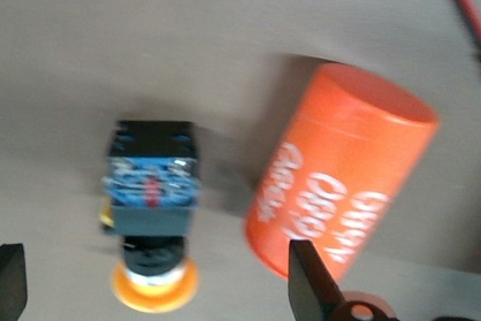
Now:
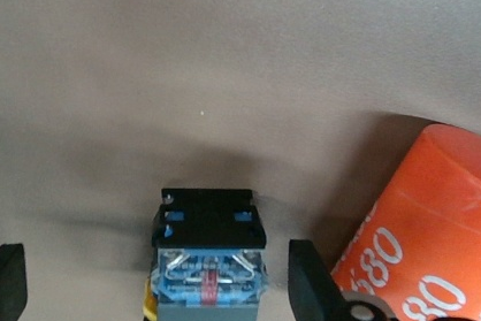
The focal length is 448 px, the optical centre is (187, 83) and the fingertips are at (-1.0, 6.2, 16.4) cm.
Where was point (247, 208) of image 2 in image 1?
[185, 133]
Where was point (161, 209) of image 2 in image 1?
[115, 134]
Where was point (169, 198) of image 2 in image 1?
[123, 127]
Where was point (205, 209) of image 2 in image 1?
[150, 133]
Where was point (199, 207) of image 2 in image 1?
[146, 132]
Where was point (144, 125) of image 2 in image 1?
[101, 68]
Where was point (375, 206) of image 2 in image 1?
[288, 130]
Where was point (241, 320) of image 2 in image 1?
[179, 220]
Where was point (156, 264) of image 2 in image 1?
[108, 173]
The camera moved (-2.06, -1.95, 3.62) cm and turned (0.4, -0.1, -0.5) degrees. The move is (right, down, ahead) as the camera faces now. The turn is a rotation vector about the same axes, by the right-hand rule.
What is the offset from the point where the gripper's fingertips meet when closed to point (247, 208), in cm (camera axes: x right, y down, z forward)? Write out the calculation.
Same point in image 1: (185, 133)
Lens distortion: small
With the camera's turn undone = (185, 133) rotated by (-0.4, 0.1, 0.5) degrees = (185, 136)
Shift in y = 136 - 208 = -72 px
Pixels from centre = 136 - 83 = 53 px
Depth = (focal length * move down - pixels from centre * move ahead) / shift = (448 * (-1.95) - 53 * 3.62) / (-72) = (-873.6 - 191.86) / (-72) = -1065.46 / (-72) = 14.8 cm
Right of the camera = (x - centre x) * depth / focal length = (247 - 187) * 14.8 / 448 = 2.0 cm
Down from the camera = (y - centre y) * depth / focal length = (208 - 83) * 14.8 / 448 = 4.1 cm
From the fingertips = (right, down, depth) - fingertips = (2.0, 4.1, 14.8) - (-1.0, 6.2, 16.4) = (3.0, -2.1, -1.6) cm
If I closed now, would that point be between the fingertips? no
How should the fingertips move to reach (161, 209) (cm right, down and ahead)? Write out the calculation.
Same point in image 1: (115, 134)
Lens distortion: small
With the camera's turn undone = (115, 134) rotated by (-0.4, 0.1, 0.5) degrees = (115, 137)
Shift in y = 137 - 209 = -72 px
Pixels from centre = 137 - 83 = 54 px
Depth = (focal length * move down - pixels from centre * move ahead) / shift = (448 * (-1.95) - 54 * 3.62) / (-72) = (-873.6 - 195.48) / (-72) = -1069.08 / (-72) = 14.8 cm
Right of the camera = (x - centre x) * depth / focal length = (161 - 187) * 14.8 / 448 = -0.9 cm
Down from the camera = (y - centre y) * depth / focal length = (209 - 83) * 14.8 / 448 = 4.2 cm
From the fingertips = (right, down, depth) - fingertips = (-0.9, 4.2, 14.8) - (-1.0, 6.2, 16.4) = (0.1, -2.0, -1.6) cm
If I closed now, would that point be between the fingertips? no
